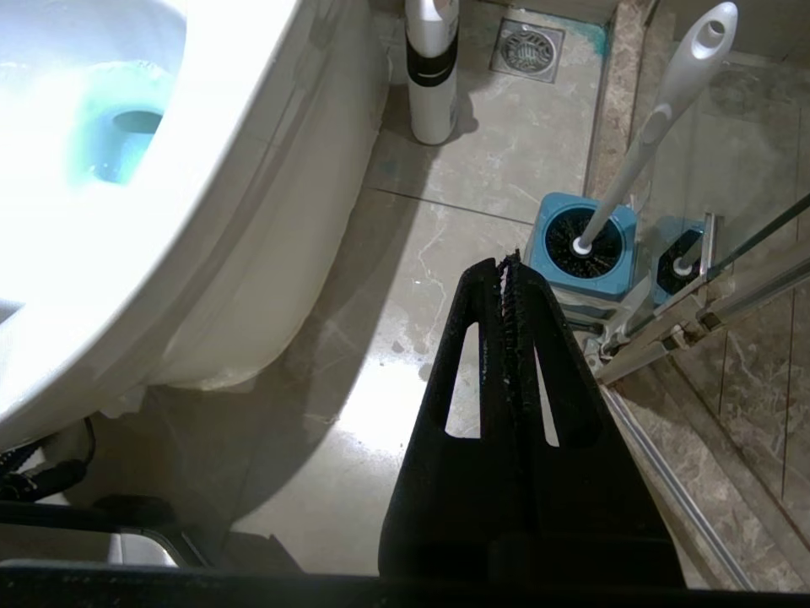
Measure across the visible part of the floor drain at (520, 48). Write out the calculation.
Real size ≈ 9.9 cm
Edges: (495, 43), (559, 57)
Apparent size = √((559 - 495)² + (57 - 43)²) = 66 px
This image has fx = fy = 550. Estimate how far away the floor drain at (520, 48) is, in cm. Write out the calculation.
Distance from the camera = focal length × real size / apparent size = 550 × 9.9 / 66 = 82.5 cm
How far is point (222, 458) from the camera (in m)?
0.638
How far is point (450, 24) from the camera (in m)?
0.574
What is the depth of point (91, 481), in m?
0.627
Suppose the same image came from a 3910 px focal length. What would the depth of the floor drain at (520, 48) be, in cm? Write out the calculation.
Distance from the camera = focal length × real size / apparent size = 3910 × 9.9 / 66 = 586.5 cm
